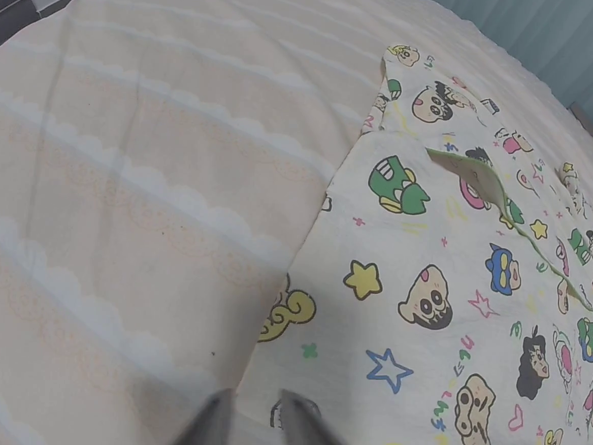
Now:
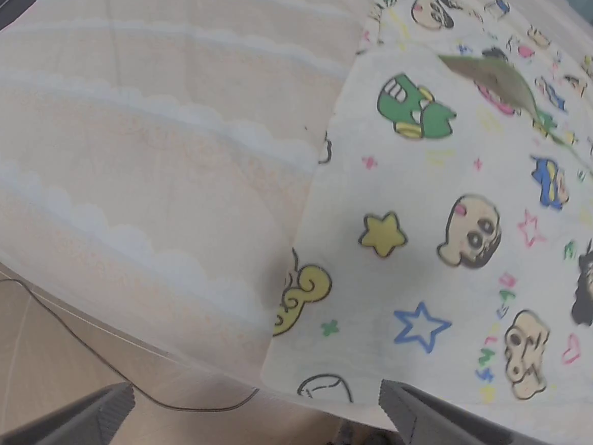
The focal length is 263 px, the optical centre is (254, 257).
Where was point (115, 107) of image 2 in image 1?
[19, 267]
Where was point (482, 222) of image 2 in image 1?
moved
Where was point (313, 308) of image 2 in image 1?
moved
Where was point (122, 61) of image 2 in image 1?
[38, 191]
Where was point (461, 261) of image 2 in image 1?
moved
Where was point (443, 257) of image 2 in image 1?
moved
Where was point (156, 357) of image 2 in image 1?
hidden
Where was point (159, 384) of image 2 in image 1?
out of view
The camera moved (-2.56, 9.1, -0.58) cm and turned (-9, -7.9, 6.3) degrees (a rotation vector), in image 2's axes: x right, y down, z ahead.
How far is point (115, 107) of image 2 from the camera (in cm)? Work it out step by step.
In image 1: (19, 267)
Lens distortion: too large to triangulate
Depth by eye ≈ 13.7 cm
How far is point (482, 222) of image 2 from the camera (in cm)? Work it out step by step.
In image 1: it moved, so can't triangulate
Depth by eye ≈ 11.6 cm
